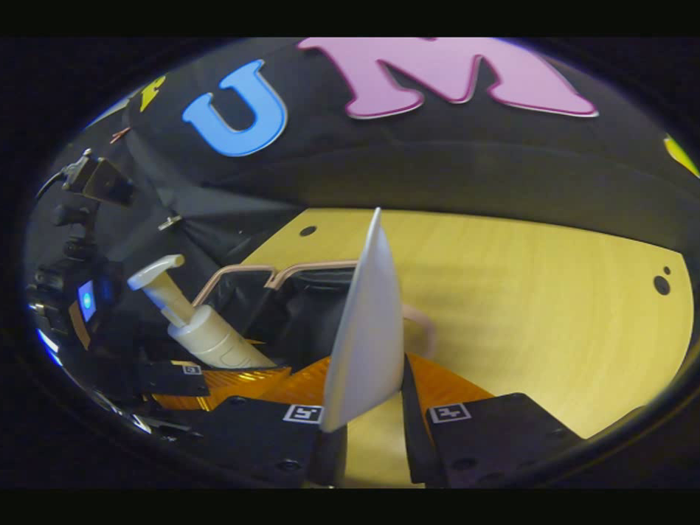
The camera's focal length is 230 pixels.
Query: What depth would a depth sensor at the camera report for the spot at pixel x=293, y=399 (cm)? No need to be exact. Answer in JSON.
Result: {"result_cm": 8}
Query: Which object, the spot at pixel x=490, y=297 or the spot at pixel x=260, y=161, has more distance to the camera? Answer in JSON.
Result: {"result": "spot at pixel x=260, y=161"}
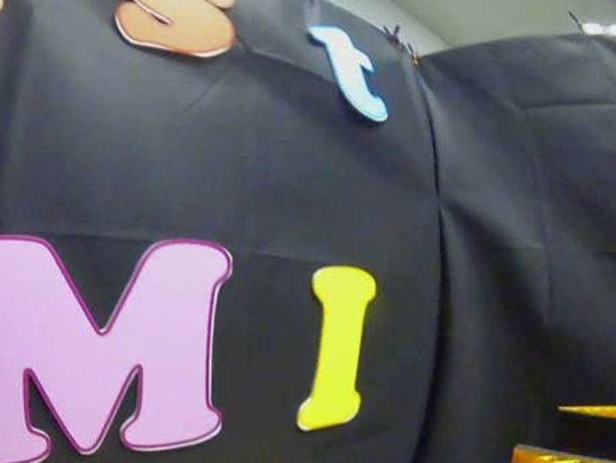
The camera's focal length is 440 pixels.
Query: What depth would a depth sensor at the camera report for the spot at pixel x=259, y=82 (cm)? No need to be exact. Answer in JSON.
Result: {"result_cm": 66}
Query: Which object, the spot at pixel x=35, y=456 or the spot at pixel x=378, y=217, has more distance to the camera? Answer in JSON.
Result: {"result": "spot at pixel x=378, y=217"}
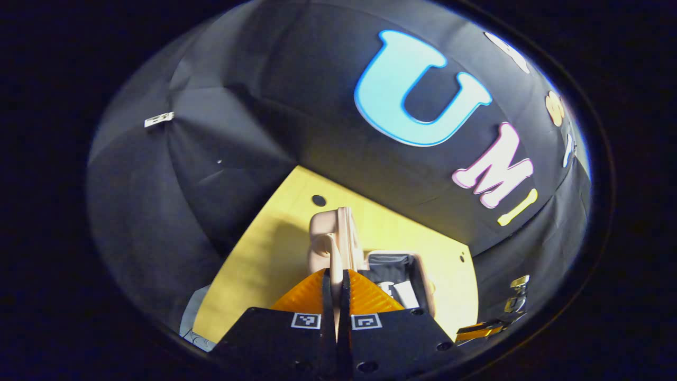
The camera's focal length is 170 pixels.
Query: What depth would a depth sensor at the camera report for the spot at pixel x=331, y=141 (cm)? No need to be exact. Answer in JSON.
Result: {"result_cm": 48}
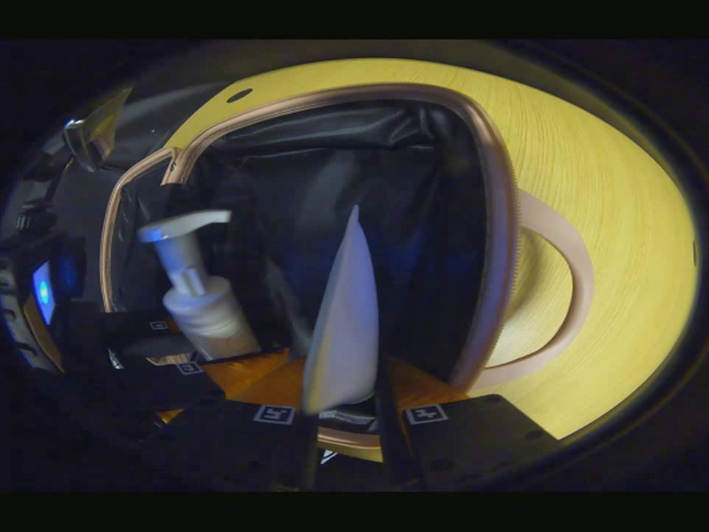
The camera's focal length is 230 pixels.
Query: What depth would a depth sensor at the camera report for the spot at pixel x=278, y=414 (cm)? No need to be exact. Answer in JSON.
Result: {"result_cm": 6}
